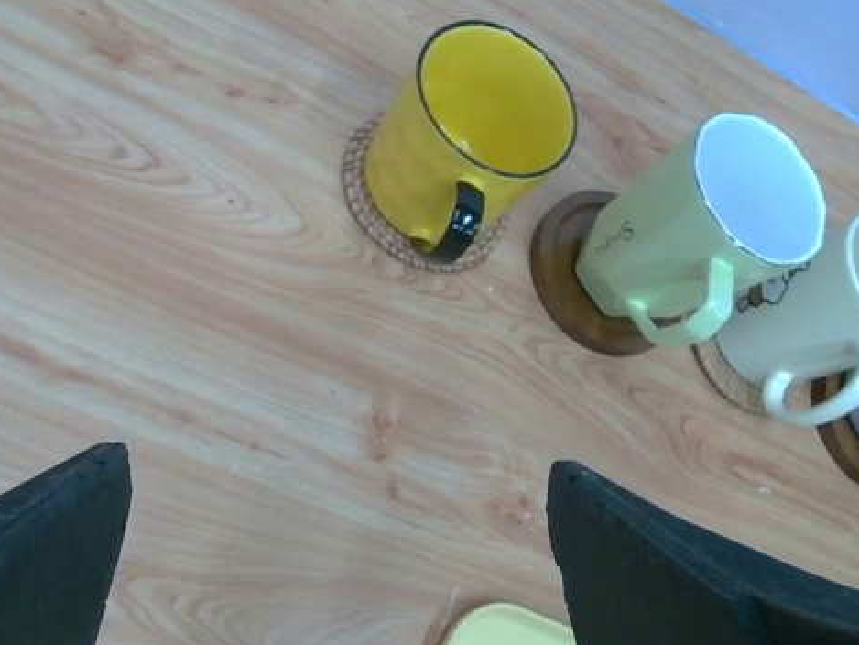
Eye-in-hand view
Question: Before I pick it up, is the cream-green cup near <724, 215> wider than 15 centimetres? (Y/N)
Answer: N

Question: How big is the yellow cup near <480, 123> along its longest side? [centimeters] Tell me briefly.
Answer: It comes to about 11.5 centimetres.

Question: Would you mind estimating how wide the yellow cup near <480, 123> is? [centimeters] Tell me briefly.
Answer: 7.7 centimetres

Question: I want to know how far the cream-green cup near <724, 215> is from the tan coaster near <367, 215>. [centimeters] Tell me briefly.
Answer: I'd say 18.6 centimetres.

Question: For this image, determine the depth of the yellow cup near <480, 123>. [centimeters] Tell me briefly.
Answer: Around 41.0 centimetres.

